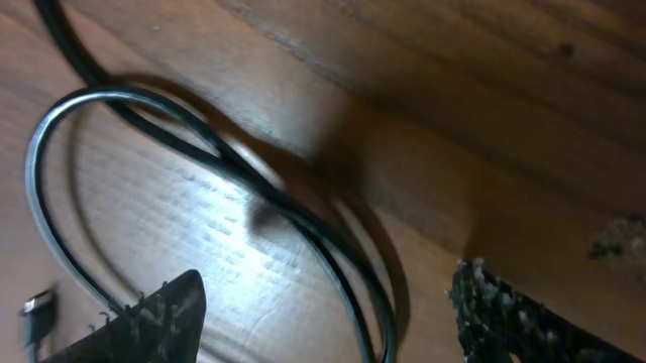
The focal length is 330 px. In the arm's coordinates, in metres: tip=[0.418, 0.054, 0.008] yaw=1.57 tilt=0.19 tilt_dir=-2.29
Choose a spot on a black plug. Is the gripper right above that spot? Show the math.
Black plug: at (38, 312)
Spot straight below the gripper: (326, 268)
Error right in the picture ~ -0.130 m
Error up in the picture ~ -0.039 m
Picture right, in the arm's axes = (cos(yaw), sin(yaw)) = (cos(1.57), sin(1.57)) = (0.001, 1.000)
Picture up, in the arm's axes = (-sin(yaw), cos(yaw)) = (-1.000, 0.001)
Move = error right * picture right + error up * picture up = -0.130 * (0.001, 1.000) + (-0.039) * (-1.000, 0.001) = (0.039, -0.130) m
New position = tip + move = (0.418, 0.054) + (0.039, -0.130) = (0.457, -0.076) m
Length of the move = sqrt(0.039**2 + (-0.130)**2) = 0.136 m
Lined up (within 0.02 m)? 0.136 >= 0.02, so no
